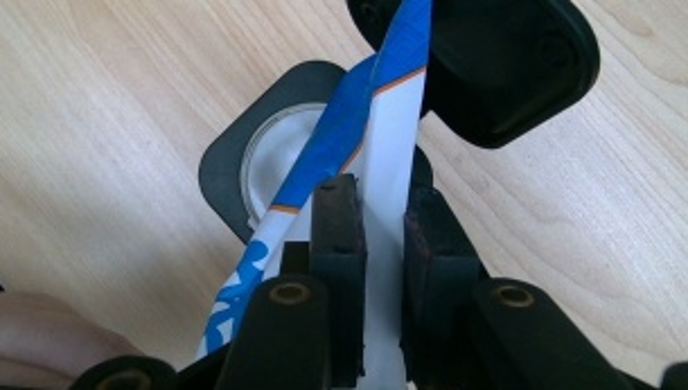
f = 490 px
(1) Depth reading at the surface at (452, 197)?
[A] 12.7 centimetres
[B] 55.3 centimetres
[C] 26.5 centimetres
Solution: C
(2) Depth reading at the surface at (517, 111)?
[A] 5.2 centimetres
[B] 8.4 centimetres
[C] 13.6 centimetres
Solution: C
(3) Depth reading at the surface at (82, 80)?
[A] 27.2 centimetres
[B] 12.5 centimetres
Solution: A
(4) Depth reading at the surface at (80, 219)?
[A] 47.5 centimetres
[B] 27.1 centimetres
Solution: B
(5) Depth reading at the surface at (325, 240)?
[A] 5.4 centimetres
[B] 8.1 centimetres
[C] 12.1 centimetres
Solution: B
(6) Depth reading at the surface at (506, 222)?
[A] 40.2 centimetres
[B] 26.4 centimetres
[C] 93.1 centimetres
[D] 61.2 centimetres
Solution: B
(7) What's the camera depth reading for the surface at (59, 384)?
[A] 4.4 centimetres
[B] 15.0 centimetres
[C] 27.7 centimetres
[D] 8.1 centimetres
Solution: B
